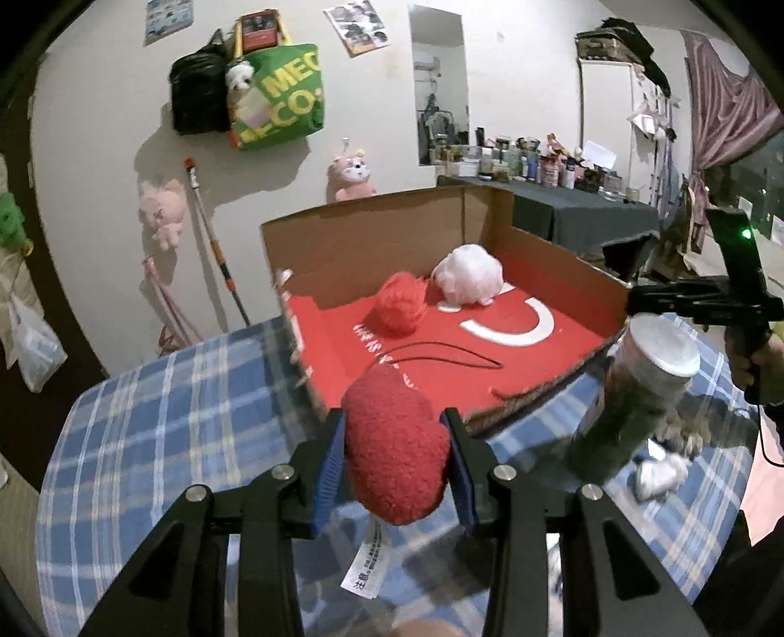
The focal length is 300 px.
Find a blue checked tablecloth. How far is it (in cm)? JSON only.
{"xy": [161, 417], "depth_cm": 25.3}
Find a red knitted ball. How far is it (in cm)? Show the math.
Position in the image: (401, 304)
Edge pixels: (377, 292), (423, 315)
Size in the image = sqrt((423 - 377)**2 + (315 - 292)**2) = 51 px
Real size ~ 5.8 cm
Depth = focal length * real size / size in the image = 300 * 5.8 / 51 = 34.1 cm
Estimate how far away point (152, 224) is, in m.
0.770
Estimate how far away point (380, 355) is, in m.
0.316
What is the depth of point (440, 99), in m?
1.032
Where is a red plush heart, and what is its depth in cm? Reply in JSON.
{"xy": [394, 453], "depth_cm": 9.3}
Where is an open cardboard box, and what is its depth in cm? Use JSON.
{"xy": [562, 254], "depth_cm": 34.9}
